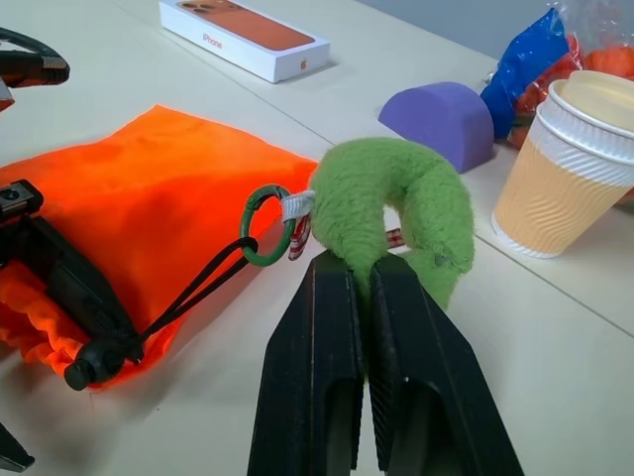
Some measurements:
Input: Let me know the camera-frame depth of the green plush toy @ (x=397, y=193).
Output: 110 millimetres
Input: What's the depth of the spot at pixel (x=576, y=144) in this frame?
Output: 223 millimetres
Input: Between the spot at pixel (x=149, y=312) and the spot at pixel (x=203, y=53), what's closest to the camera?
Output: the spot at pixel (x=149, y=312)
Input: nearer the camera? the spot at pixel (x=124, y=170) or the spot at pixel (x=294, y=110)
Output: the spot at pixel (x=124, y=170)
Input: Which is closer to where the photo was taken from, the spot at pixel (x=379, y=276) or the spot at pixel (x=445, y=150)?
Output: the spot at pixel (x=379, y=276)
